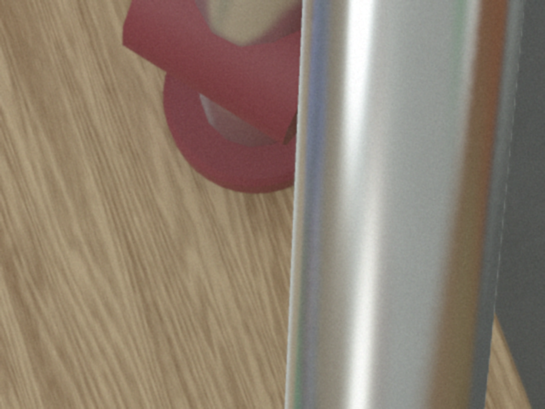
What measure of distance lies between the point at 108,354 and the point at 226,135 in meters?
0.15

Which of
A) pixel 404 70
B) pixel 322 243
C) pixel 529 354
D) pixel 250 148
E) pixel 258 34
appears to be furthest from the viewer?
pixel 529 354

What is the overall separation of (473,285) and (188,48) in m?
0.26

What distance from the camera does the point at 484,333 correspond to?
400 millimetres

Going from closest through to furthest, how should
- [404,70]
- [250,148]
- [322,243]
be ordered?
[404,70] → [322,243] → [250,148]

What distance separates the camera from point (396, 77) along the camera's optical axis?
360 millimetres

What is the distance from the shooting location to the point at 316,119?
14.97 inches

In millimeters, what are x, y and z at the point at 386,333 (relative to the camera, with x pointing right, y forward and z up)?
(33, 385, -38)

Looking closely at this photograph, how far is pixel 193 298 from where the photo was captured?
79.8 centimetres

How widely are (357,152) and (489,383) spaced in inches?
17.62

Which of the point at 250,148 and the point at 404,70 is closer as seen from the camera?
the point at 404,70

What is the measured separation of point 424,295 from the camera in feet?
1.25

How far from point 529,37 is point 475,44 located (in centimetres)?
123.8

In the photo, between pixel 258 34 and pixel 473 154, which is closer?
pixel 473 154

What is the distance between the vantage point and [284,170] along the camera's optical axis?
0.77 meters

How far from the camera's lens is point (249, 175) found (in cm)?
77.3

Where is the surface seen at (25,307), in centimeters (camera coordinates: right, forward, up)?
(-14.9, 79.8, -6.2)

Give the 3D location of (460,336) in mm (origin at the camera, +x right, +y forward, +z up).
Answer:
(56, 391, -39)

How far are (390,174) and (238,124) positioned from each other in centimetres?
35.7

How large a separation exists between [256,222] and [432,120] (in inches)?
17.51

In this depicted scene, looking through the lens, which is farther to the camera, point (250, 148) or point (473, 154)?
point (250, 148)

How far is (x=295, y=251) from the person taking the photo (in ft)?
1.33

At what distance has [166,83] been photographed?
0.78m
